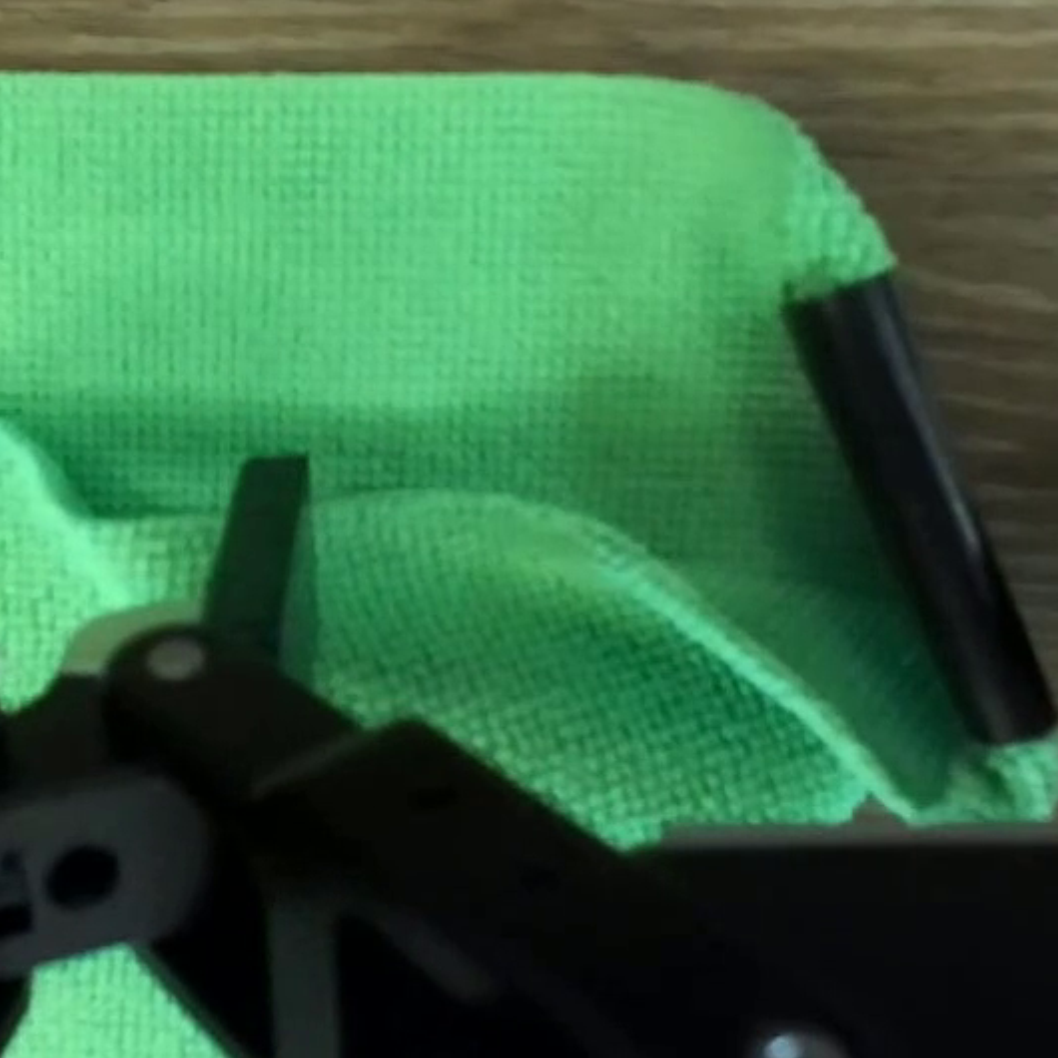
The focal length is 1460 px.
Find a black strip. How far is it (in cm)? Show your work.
Location: (927, 506)
Endpoints: (835, 289), (1008, 742)
Size in the image = sqrt((1008 - 835)^2 + (742 - 289)^2) = 485 px
Physical size ≈ 5.4 cm
Distance = focal length * physical size / size in the image = 1460 * 5.4 / 485 = 16.3 cm
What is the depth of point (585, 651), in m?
0.16
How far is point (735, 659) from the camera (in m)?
0.15
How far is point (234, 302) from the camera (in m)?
0.18
